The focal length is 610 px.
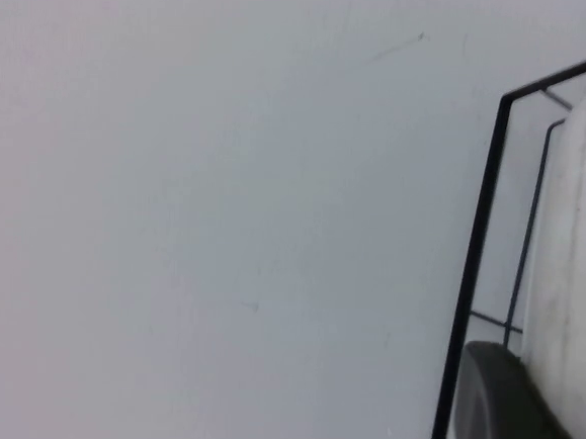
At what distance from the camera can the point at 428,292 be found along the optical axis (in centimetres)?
45.3

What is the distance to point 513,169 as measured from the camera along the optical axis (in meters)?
0.504

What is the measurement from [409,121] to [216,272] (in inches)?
7.49

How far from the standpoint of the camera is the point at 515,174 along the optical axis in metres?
0.504

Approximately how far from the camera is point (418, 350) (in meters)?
0.441

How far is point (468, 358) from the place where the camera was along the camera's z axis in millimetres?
107

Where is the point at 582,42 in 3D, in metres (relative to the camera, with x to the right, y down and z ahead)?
(0.259, -0.158, 0.555)

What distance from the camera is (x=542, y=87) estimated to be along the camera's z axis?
1.710ft

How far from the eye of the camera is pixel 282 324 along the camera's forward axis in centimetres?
40.0

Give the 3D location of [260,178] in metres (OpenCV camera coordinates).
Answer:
(-0.022, -0.028, 0.412)

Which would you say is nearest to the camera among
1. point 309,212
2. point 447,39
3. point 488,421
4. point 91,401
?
point 488,421

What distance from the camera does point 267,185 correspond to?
0.414 metres

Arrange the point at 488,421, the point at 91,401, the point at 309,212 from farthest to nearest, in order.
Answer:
the point at 309,212 > the point at 91,401 > the point at 488,421

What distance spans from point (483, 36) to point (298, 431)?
346 millimetres

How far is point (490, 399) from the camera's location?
0.294ft

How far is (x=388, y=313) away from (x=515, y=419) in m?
0.355

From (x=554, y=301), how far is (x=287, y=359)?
0.994ft

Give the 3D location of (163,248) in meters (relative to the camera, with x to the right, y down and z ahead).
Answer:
(-0.081, 0.018, 0.381)

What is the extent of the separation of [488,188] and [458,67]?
10.0 cm

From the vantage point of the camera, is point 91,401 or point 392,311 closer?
point 91,401

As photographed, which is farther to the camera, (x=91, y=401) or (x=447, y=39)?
(x=447, y=39)

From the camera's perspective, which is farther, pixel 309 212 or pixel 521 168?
pixel 521 168

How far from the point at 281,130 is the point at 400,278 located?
13.6 centimetres
